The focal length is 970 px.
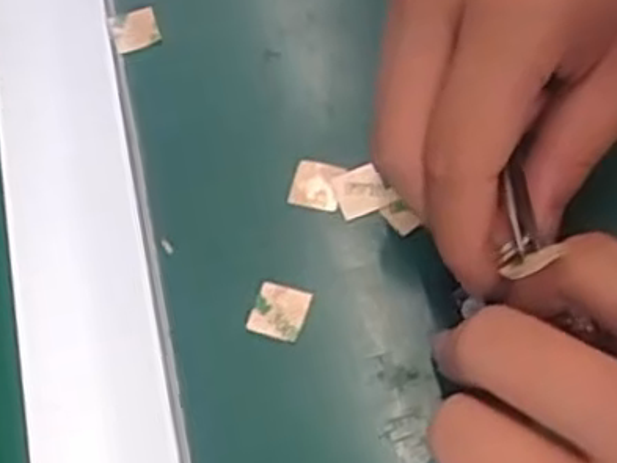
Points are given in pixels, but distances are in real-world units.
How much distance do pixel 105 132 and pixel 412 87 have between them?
13.85 inches

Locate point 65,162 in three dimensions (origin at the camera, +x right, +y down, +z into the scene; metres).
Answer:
(-0.136, -0.040, 0.564)

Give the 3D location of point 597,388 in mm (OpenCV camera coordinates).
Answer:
(60, 33, 201)

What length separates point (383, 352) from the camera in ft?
0.937

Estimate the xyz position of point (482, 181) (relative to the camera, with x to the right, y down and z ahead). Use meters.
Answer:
(0.043, -0.012, 0.238)

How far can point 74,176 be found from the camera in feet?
1.868

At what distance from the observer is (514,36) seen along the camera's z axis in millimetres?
223

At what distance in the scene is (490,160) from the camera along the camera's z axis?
0.236 meters

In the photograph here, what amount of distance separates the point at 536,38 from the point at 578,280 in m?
0.058

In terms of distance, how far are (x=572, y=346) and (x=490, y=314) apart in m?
0.023

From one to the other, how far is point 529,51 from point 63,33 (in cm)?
36.6

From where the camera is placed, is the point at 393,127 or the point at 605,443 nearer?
the point at 605,443

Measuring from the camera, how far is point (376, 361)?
284mm

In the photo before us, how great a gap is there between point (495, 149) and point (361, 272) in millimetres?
74

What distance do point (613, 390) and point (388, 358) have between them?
9.5 cm

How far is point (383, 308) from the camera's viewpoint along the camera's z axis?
11.47 inches

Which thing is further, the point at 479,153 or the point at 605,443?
the point at 479,153

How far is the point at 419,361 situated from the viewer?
283mm

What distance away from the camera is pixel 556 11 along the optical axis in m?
0.225

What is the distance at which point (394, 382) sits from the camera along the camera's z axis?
282 mm
